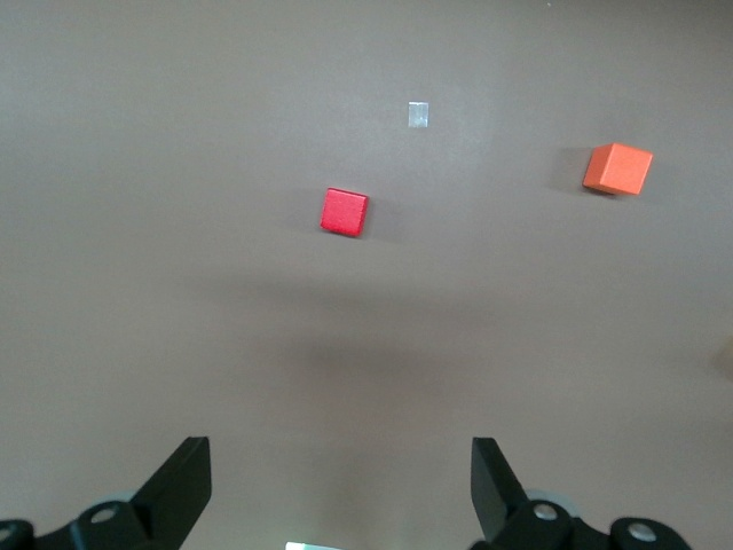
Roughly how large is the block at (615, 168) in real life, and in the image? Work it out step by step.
Actual size ≈ 6.4 cm
Edges: (590, 161), (645, 177)
Apparent size = √((645 - 590)² + (177 - 161)²) = 57 px
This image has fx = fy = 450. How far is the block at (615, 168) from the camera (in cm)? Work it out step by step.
Depth = focal length × actual size / apparent size = 450 × 6.4 / 57 = 50.5 cm
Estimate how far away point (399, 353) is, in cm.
61.2
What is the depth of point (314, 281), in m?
0.597
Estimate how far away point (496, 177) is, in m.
0.561
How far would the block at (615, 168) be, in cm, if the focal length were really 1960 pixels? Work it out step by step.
Depth = focal length × actual size / apparent size = 1960 × 6.4 / 57 = 220.1 cm
